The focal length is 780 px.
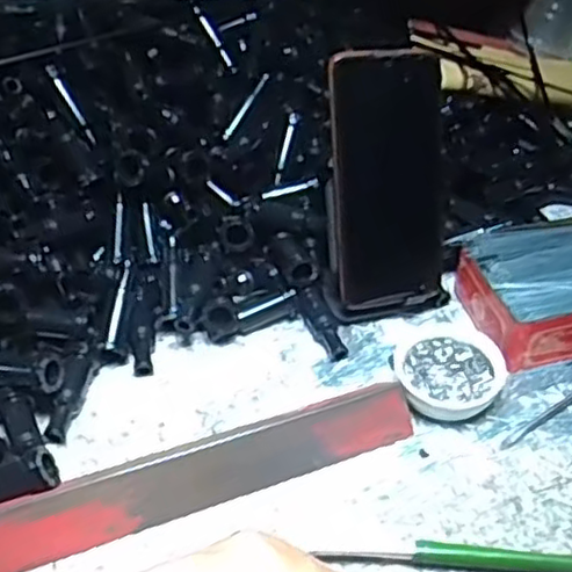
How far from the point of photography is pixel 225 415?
20.16 inches

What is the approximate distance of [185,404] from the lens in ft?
1.711

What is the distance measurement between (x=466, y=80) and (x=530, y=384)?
30.6 cm

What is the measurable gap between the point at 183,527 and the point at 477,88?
47.1 cm

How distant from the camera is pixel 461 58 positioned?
719mm

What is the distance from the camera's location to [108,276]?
565 millimetres

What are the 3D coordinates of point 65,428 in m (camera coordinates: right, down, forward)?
(-0.136, 0.092, 0.504)

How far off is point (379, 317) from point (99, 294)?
0.652 ft

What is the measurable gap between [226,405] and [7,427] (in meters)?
0.132

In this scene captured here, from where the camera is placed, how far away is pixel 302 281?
56.3cm

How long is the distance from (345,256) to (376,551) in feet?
0.681

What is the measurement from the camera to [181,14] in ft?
2.169

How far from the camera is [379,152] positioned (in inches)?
21.19

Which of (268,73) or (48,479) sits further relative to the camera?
(268,73)

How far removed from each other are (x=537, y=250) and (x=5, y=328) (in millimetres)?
374

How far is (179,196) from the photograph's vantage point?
0.601m

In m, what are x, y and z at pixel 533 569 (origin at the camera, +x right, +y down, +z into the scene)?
(0.142, 0.163, 0.418)

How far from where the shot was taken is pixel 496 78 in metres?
0.713

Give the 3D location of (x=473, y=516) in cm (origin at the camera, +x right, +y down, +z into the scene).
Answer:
(11.4, 14.0, 45.0)
